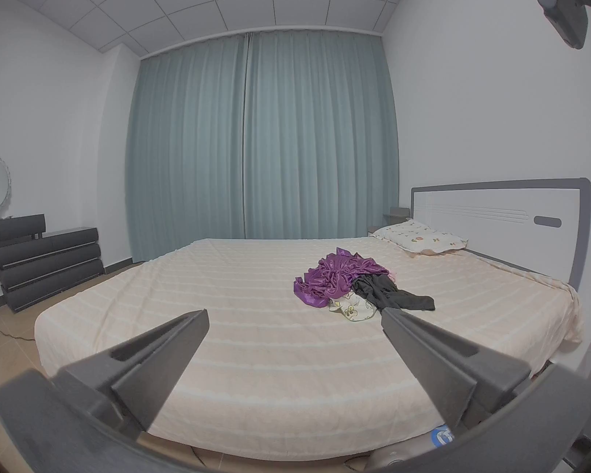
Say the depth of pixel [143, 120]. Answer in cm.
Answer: 172.3
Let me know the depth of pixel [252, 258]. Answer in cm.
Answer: 112.2
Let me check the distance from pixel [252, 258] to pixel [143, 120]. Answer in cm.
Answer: 238.1
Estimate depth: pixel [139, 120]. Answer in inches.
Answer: 67.7
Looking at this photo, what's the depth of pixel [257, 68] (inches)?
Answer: 64.3
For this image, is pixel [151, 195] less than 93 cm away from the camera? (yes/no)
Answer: No
